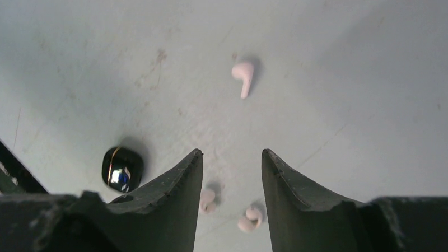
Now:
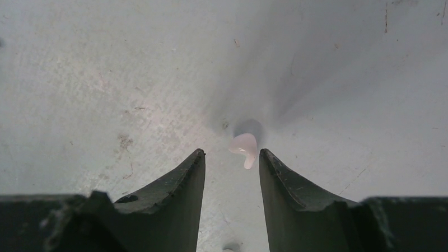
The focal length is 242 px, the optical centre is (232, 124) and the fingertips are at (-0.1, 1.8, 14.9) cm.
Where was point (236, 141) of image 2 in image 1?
[239, 66]
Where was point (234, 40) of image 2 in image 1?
out of view
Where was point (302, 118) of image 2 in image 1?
[294, 61]
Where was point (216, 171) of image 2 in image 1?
[219, 96]
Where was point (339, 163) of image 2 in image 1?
[320, 114]
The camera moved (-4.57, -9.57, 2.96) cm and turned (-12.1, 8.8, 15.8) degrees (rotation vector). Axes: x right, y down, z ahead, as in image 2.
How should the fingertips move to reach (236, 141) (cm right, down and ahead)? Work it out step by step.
Same point in image 1: (239, 66)
Lens distortion: small
Without the rotation = (239, 66) rotated by (12.1, -8.8, -15.8) degrees = (176, 13)
Disparity in y = 13 - 141 = -128 px
Pixels from centre = 13 - 124 = -111 px
Depth = (focal length * move down - pixels from centre * move ahead) / disparity = (242 * (-9.57) - (-111) * 2.96) / (-128) = (-2315.94 - (-328.56)) / (-128) = -1987.38 / (-128) = 15.5 cm
Right of the camera = (x - centre x) * depth / focal length = (236 - 232) * 15.5 / 242 = 0.3 cm
Down from the camera = (y - centre y) * depth / focal length = (141 - 124) * 15.5 / 242 = 1.1 cm
From the fingertips = (right, down, depth) - fingertips = (0.3, 1.1, 15.5) - (-0.1, 1.8, 14.9) = (0.4, -0.7, 0.6) cm
Between the fingers? maybe
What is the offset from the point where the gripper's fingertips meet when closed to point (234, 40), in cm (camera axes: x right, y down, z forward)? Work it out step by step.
Same point in image 1: out of view, so can't triangulate
Depth ≈ 13.1 cm
Right of the camera = (x - centre x) * depth / focal length = (234 - 232) * 13.1 / 242 = 0.1 cm
Down from the camera = (y - centre y) * depth / focal length = (40 - 124) * 13.1 / 242 = -4.5 cm
From the fingertips = (right, down, depth) - fingertips = (0.1, -4.5, 13.1) - (-0.1, 1.8, 14.9) = (0.2, -6.3, -1.8) cm
Between the fingers? no
